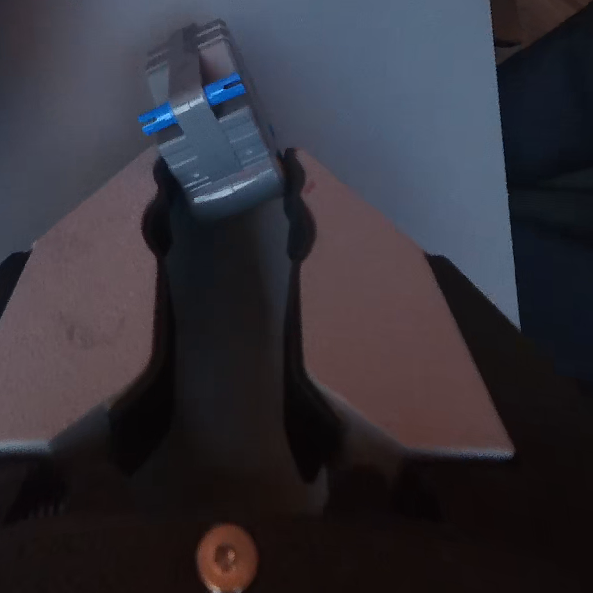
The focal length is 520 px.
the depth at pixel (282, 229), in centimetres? Around 16.9 centimetres
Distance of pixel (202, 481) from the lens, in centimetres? Around 14.7 centimetres
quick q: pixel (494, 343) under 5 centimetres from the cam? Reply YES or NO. NO
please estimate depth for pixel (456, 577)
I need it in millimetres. Around 57 millimetres
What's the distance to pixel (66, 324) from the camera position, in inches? Around 3.1 inches
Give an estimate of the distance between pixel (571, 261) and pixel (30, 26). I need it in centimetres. Around 25.4 centimetres
